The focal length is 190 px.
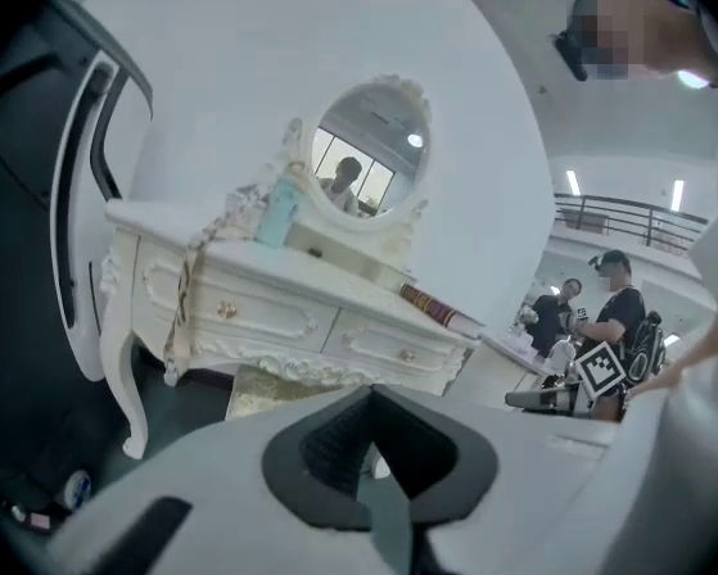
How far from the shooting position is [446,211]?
0.815m

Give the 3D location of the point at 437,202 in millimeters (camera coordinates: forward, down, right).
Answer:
(787, -380, 344)

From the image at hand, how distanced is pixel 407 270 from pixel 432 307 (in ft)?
1.042

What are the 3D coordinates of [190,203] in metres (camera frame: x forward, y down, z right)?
(0.482, -0.272, -0.536)

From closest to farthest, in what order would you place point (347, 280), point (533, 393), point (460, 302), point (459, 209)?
point (533, 393)
point (347, 280)
point (459, 209)
point (460, 302)

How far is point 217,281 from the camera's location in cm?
26.8

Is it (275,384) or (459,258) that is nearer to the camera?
(275,384)

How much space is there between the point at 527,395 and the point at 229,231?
0.556 m

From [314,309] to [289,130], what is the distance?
0.612 metres

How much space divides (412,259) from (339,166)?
481 millimetres

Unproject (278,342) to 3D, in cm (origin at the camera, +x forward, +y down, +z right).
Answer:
(35.3, 10.5, -15.7)

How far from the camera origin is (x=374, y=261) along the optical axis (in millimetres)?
686

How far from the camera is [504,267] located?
1.080m

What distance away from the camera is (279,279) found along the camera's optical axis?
0.304m

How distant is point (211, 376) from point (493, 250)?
1.613 metres

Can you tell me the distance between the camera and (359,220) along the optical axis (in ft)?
2.319

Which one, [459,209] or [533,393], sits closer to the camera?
[533,393]

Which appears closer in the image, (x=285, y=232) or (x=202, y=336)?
(x=202, y=336)

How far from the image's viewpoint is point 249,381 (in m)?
0.445

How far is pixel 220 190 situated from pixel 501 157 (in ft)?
4.476

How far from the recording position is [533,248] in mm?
1182

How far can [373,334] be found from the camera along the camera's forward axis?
0.417 metres

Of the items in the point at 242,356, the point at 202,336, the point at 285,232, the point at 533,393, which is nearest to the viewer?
the point at 533,393
